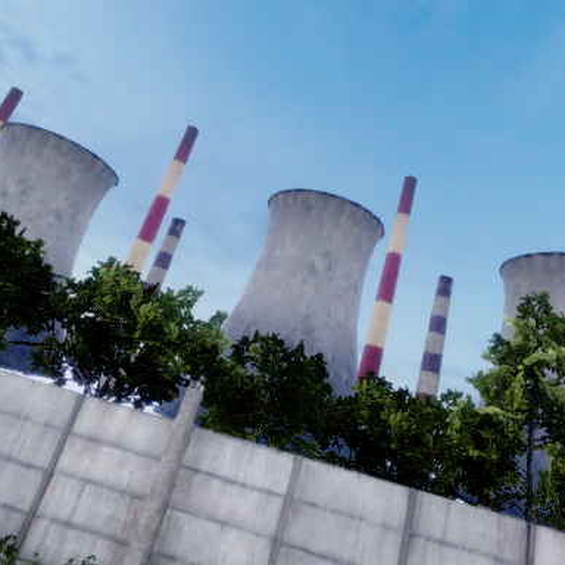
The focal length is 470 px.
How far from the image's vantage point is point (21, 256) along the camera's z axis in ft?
66.4

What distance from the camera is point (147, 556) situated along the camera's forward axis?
11194mm

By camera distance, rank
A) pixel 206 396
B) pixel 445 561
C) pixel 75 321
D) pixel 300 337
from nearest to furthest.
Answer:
pixel 445 561, pixel 75 321, pixel 206 396, pixel 300 337

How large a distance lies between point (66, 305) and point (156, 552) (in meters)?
9.19

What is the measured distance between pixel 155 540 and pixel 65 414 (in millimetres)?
3893

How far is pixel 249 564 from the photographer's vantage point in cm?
1173

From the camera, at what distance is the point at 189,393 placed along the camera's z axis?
11.9 m

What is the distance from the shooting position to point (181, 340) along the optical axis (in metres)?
18.7

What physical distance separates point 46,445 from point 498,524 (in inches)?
446

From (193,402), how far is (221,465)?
73.5 inches

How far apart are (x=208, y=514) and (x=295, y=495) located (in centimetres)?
211

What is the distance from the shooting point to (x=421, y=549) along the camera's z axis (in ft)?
37.7

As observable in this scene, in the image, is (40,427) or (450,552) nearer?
(450,552)

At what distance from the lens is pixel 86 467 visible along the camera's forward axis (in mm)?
12755

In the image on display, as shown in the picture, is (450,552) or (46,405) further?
(46,405)

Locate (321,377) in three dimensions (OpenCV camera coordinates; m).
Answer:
(1.51, 3.34, 17.24)

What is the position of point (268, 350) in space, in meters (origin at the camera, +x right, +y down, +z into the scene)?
(-0.39, 2.41, 17.56)

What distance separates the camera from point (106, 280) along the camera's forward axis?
18.1 m

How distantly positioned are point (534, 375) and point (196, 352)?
12.7 m

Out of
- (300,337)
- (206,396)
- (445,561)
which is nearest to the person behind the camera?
(445,561)

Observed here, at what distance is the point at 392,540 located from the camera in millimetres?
11507

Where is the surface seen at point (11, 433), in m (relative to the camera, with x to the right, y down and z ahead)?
(-6.79, 3.75, 13.19)

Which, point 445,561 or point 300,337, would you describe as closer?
point 445,561
